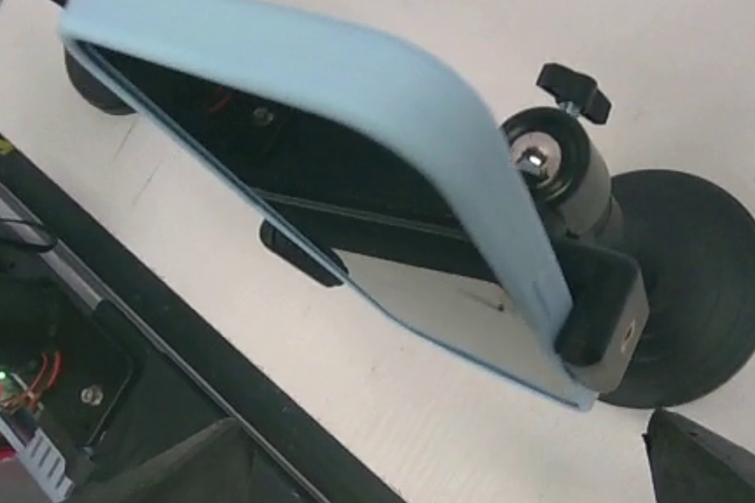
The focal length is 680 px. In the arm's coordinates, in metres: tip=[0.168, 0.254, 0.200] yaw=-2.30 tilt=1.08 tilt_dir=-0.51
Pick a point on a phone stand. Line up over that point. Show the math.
Phone stand: at (694, 241)
Where the gripper would land: (606, 441)
Offset right in the image ≈ 0.045 m
Offset up in the image ≈ 0.087 m
Image right, in the arm's axes = (cos(yaw), sin(yaw)) = (cos(-2.30), sin(-2.30)) = (-0.666, -0.746)
Image up, in the arm's axes = (-sin(yaw), cos(yaw)) = (0.746, -0.666)
Move = offset right × image right + offset up × image up = 0.045 × (-0.666, -0.746) + 0.087 × (0.746, -0.666) = (0.035, -0.092) m
New position = tip + move = (0.168, 0.254) + (0.035, -0.092) = (0.203, 0.162) m
Length of the move = √(0.035² + (-0.092)²) = 0.098 m
Lined up before moving (within 0.02 m)? 0.098 ≥ 0.02, so no
